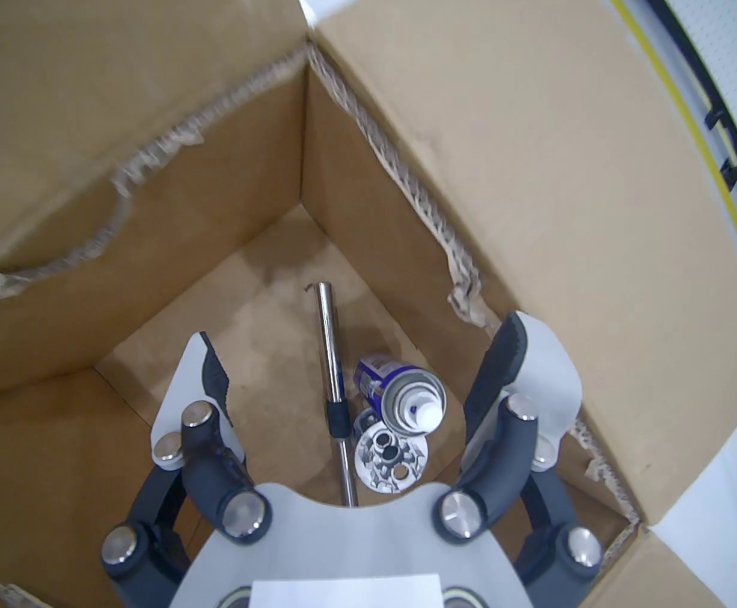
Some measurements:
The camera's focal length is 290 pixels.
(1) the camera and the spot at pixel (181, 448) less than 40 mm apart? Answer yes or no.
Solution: No
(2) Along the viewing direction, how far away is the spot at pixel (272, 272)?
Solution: 249 mm
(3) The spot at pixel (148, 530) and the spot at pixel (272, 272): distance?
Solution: 202 mm
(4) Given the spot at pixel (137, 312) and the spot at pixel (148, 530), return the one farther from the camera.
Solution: The spot at pixel (137, 312)
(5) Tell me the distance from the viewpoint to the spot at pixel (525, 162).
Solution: 116 mm
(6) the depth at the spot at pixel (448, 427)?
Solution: 281 mm
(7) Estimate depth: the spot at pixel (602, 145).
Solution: 120 mm
